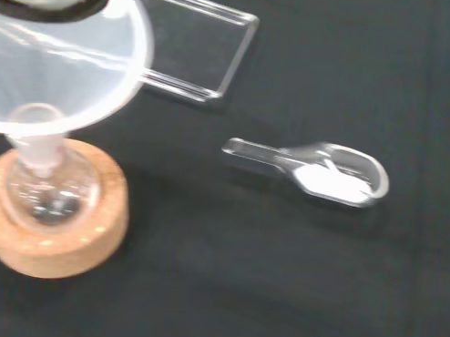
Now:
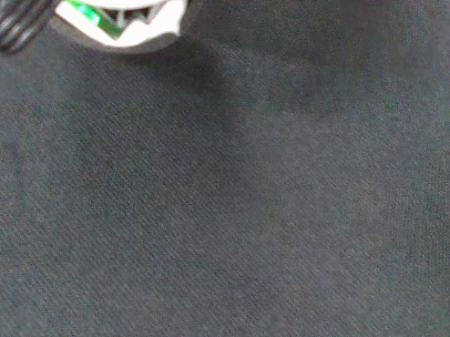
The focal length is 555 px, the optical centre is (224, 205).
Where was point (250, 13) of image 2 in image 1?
[330, 216]
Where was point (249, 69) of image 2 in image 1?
[331, 238]
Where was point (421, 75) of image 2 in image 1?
[394, 241]
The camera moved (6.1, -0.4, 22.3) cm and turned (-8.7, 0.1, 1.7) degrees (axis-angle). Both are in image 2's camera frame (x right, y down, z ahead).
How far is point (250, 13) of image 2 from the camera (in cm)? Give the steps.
Same point in image 1: (330, 216)
Lens distortion: small
Without the rotation = (330, 216) rotated by (8.7, -0.1, -1.7) degrees = (329, 128)
Shift in y = 128 - 13 = 115 px
Pixels from centre = 128 - 205 = -77 px
Depth = (focal length * move down - pixels from centre * move ahead) / shift = (555 * (-0.4) - (-77) * 22.3) / 115 = (-222 - (-1717.1)) / 115 = 1495.1 / 115 = 13.0 cm
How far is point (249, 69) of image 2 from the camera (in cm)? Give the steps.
Same point in image 1: (331, 238)
Lens distortion: small
Without the rotation = (331, 238) rotated by (8.7, -0.1, -1.7) degrees = (330, 150)
Shift in x = 330 - 249 = 81 px
Pixels from centre = 330 - 224 = 106 px
Depth = (focal length * move right - pixels from centre * move ahead) / shift = (555 * 6.1 - 106 * 22.3) / 81 = (3385.5 - 2363.8) / 81 = 1021.7 / 81 = 12.6 cm
